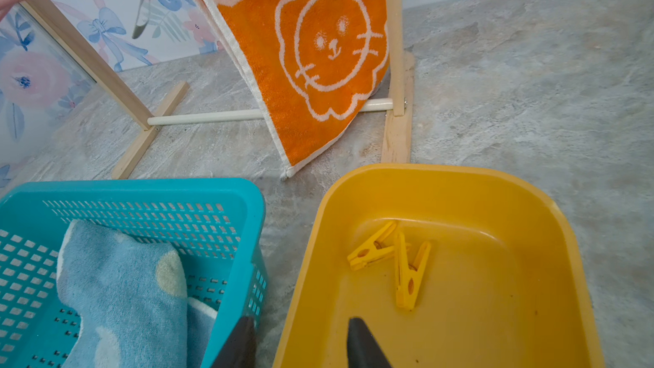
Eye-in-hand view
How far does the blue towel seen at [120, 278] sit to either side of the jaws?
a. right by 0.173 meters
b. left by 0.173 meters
b
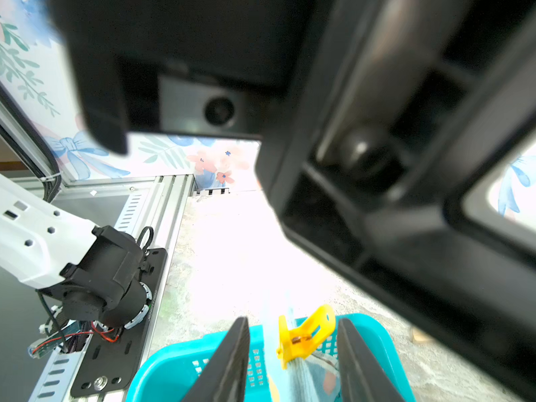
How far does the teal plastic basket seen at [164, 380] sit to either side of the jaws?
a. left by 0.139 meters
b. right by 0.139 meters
a
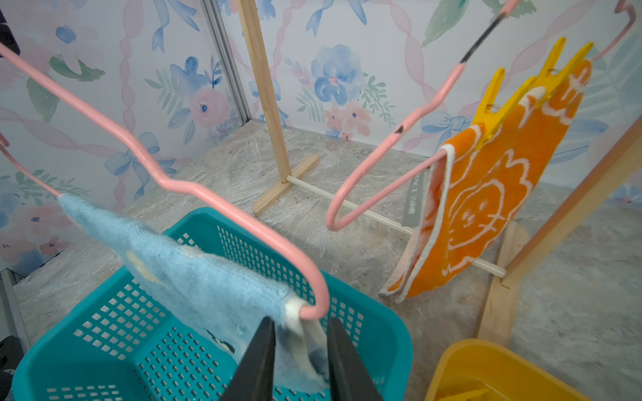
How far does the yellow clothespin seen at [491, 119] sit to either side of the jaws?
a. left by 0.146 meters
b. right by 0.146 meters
b
